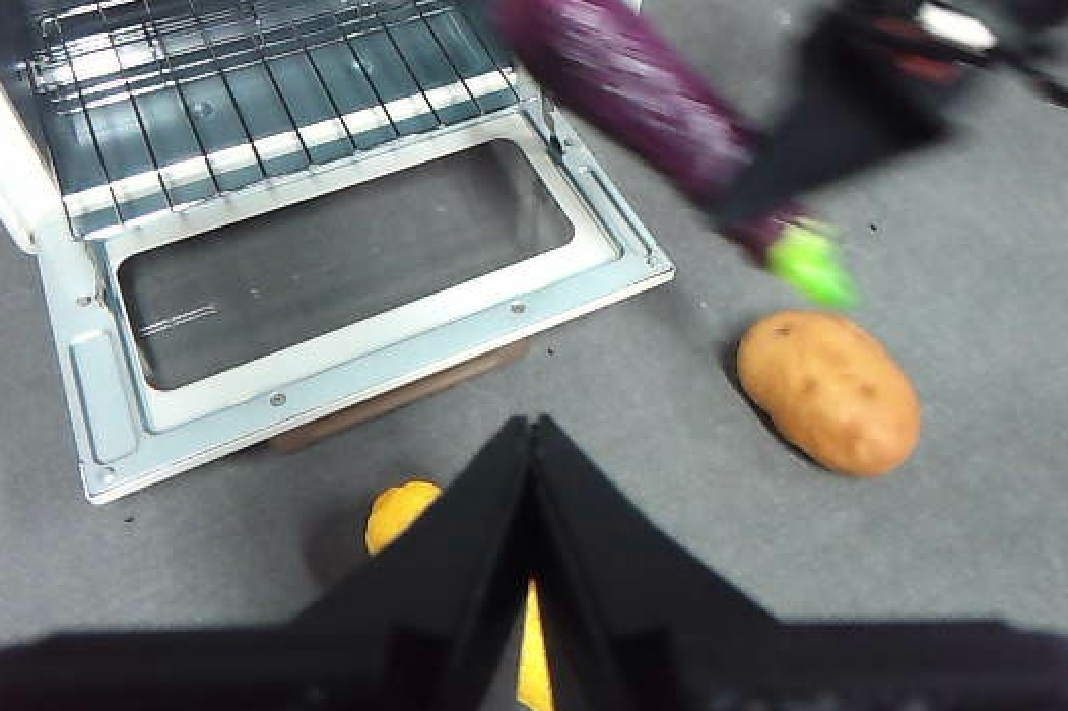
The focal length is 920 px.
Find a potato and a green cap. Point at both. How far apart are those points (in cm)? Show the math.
Potato: pixel (827, 382), depth ≈ 42.9 cm
Green cap: pixel (805, 259), depth ≈ 29.4 cm
Difference in the image plane ≈ 7.7 cm
Depth difference = 42.9 - 29.4 = 13.5 cm
Distance = √(difference in the image plane² + depth difference²) = √(7.7² + 13.5²) = 15.5 cm
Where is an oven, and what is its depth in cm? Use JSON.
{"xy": [199, 47], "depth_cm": 56.9}
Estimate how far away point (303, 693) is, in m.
0.052
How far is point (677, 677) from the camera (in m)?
0.053
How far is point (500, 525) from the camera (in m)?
0.097
